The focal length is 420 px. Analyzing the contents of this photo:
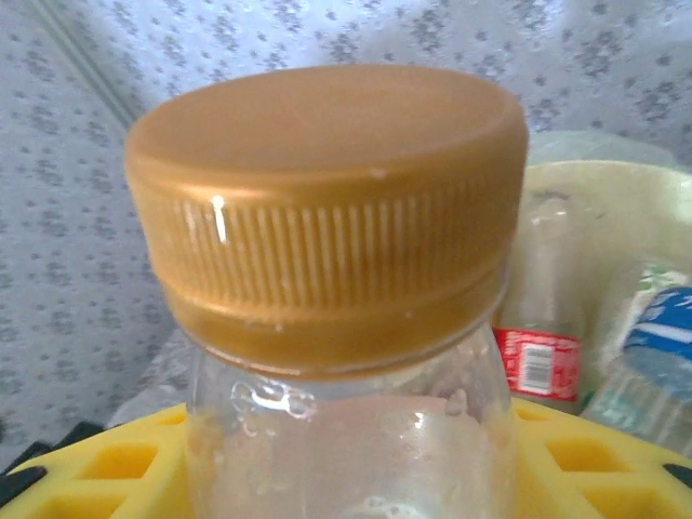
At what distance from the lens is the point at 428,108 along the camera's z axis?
68 mm

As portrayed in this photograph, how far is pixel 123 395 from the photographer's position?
83.8cm

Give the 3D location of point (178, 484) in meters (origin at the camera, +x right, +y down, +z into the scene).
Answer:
(-0.027, 0.036, 0.067)

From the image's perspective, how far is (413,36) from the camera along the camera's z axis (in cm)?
50.7

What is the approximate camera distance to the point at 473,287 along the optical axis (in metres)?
0.066

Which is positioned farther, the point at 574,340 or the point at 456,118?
the point at 574,340

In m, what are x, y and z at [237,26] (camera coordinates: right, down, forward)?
(-0.155, -0.329, 0.589)

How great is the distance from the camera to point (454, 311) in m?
0.065

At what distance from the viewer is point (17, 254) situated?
0.676m

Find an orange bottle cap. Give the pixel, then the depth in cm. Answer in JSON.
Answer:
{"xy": [324, 217], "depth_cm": 5.1}

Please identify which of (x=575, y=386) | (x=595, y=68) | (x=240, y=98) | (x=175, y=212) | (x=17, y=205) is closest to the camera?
(x=175, y=212)

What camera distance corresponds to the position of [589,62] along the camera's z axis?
1.492ft

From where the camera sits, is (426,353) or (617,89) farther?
(617,89)

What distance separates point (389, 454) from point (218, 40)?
2.255ft

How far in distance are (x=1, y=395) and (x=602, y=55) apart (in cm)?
95.6

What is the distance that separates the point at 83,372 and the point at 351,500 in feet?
2.880

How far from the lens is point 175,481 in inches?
2.61

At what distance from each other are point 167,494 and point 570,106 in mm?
566
